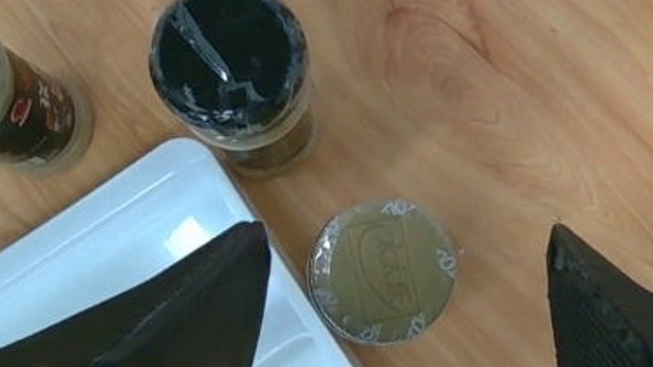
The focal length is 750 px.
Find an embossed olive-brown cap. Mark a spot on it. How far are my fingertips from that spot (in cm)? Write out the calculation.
Where the fingertips would meet: pixel (399, 239), depth ≈ 14.9 cm
Embossed olive-brown cap: pixel (383, 259), depth ≈ 14.5 cm
Forward = object depth − fingertip depth = 14.5 − 14.9 = -0.4 cm
Right of the fingertips ≈ -0.3 cm
Down from the fingertips ≈ 0.3 cm
Straight-line distance = √(forward² + right² + down²) = √((-0.4)² + (-0.3)² + 0.3²) = 0.6 cm
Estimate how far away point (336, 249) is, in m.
0.145
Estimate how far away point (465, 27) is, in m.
0.314
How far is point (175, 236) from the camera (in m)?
0.288
